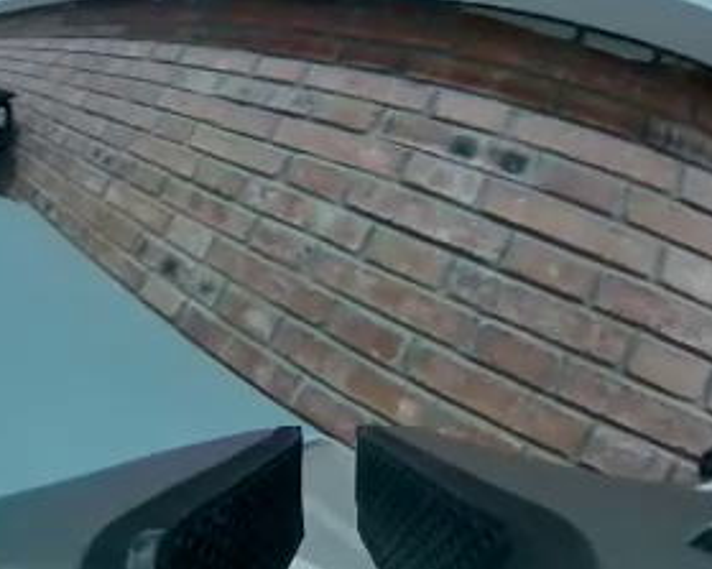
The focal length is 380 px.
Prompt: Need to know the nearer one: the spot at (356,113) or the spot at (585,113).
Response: spot at (585,113)

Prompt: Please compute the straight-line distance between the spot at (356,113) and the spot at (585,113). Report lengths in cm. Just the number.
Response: 34.3

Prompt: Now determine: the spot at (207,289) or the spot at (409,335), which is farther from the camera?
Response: spot at (207,289)

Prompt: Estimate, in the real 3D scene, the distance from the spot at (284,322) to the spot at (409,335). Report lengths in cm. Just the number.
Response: 18.1

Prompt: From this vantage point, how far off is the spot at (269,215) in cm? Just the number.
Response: 59.3

